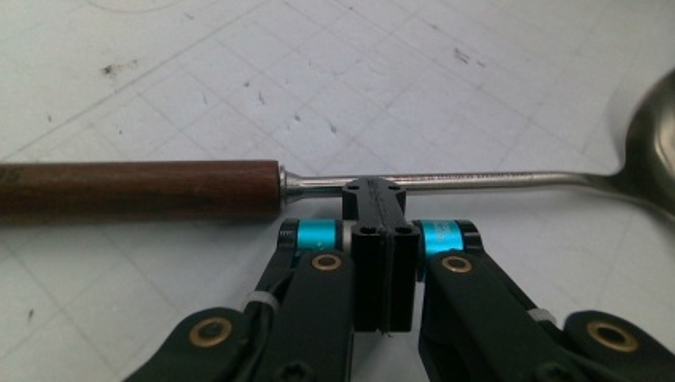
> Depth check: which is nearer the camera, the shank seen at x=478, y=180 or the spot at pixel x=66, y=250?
The spot at pixel x=66, y=250.
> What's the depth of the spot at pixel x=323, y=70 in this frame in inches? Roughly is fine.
Roughly 6 in.
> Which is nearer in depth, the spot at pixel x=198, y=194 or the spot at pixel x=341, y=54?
The spot at pixel x=198, y=194.
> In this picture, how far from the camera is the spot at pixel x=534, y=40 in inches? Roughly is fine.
Roughly 7 in.
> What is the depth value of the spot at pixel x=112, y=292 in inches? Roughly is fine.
Roughly 4 in.
